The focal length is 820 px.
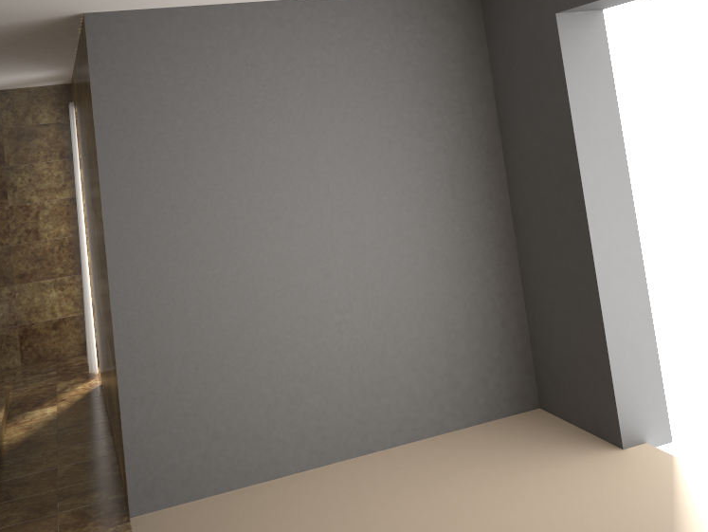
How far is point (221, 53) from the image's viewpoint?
14.1 ft

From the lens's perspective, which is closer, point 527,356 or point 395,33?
point 395,33

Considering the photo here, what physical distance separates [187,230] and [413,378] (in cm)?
152

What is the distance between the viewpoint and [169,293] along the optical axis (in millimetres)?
4366

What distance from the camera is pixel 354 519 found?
4.13 metres

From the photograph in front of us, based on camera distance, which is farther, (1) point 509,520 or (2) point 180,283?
(2) point 180,283

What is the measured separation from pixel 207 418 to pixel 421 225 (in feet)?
5.01

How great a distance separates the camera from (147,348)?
4364 millimetres

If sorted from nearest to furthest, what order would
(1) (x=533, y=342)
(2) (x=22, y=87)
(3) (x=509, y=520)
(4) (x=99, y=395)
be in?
(3) (x=509, y=520), (1) (x=533, y=342), (4) (x=99, y=395), (2) (x=22, y=87)

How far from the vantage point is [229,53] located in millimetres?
4318

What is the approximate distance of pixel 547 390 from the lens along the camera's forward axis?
199 inches

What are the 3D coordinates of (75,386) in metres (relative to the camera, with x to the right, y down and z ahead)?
(-2.20, 0.91, 6.91)

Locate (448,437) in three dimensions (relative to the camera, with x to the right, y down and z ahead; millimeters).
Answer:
(517, 899, 4923)

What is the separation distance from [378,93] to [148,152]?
1.34 m

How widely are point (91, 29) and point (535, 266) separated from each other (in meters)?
2.79

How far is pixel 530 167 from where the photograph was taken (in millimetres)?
4699

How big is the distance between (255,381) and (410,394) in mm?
890

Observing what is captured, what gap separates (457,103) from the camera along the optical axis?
481cm

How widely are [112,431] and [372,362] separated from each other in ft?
6.12

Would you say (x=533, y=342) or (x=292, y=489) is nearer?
(x=292, y=489)

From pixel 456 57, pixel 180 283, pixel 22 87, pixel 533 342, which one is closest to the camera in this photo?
pixel 180 283

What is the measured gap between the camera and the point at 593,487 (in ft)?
13.5

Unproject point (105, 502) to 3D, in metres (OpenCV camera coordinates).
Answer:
(-1.28, 1.16, 4.65)
